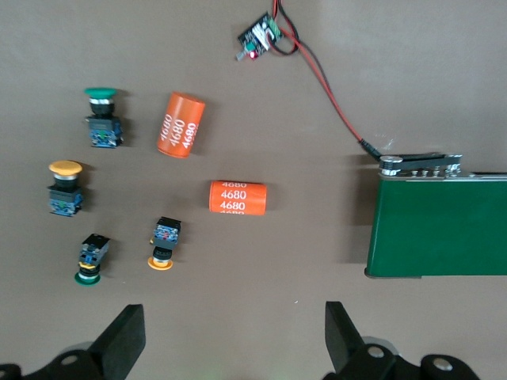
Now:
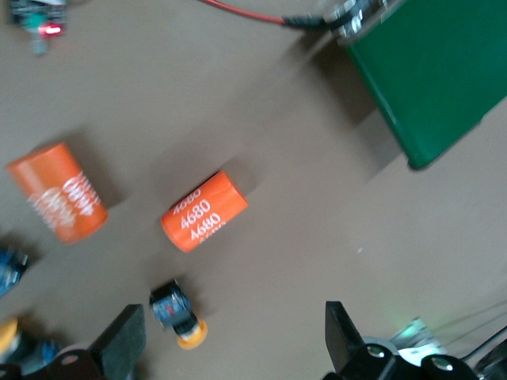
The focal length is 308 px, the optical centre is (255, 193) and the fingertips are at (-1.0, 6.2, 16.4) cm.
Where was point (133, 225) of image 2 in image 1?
[192, 172]
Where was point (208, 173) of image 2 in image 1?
[256, 180]
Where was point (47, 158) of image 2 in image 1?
[193, 105]
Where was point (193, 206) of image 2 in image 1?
[236, 190]
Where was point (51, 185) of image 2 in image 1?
[182, 118]
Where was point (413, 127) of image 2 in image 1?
[382, 251]
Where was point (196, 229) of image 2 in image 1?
[226, 203]
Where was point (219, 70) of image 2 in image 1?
[309, 135]
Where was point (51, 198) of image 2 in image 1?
[179, 124]
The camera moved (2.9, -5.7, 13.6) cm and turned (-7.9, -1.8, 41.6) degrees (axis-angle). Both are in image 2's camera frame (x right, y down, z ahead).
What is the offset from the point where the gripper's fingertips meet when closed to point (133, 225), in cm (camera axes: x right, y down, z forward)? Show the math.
Same point in image 1: (192, 172)
Lens distortion: small
With the camera's turn undone = (192, 172) rotated by (7.9, 1.8, -41.6) degrees = (188, 177)
Disparity in x = 188 - 133 = 55 px
Pixels from centre = 188 - 255 = -67 px
Depth = (focal length * move right - pixels from centre * move ahead) / disparity = (308 * 2.9 - (-67) * 13.6) / 55 = (893.2 - (-911.2)) / 55 = 1804.4 / 55 = 32.8 cm
Right of the camera = (x - centre x) * depth / focal length = (133 - 255) * 32.8 / 308 = -13.0 cm
Down from the camera = (y - centre y) * depth / focal length = (225 - 193) * 32.8 / 308 = 3.4 cm
From the fingertips = (right, down, depth) - fingertips = (-13.0, 3.4, 32.8) - (-1.0, 6.2, 16.4) = (-12.0, -2.8, 16.4) cm
Is that point where the fingertips would close? no
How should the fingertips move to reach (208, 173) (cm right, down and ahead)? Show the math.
Same point in image 1: (256, 180)
Lens distortion: small
With the camera's turn undone = (256, 180) rotated by (7.9, 1.8, -41.6) degrees = (241, 140)
Disparity in x = 241 - 208 = 33 px
Pixels from centre = 241 - 255 = -14 px
Depth = (focal length * move right - pixels from centre * move ahead) / disparity = (308 * 2.9 - (-14) * 13.6) / 33 = (893.2 - (-190.4)) / 33 = 1083.6 / 33 = 32.8 cm
Right of the camera = (x - centre x) * depth / focal length = (208 - 255) * 32.8 / 308 = -5.0 cm
Down from the camera = (y - centre y) * depth / focal length = (173 - 193) * 32.8 / 308 = -2.1 cm
From the fingertips = (right, down, depth) - fingertips = (-5.0, -2.1, 32.8) - (-1.0, 6.2, 16.4) = (-4.0, -8.3, 16.4) cm
Is that point where the fingertips would close? no
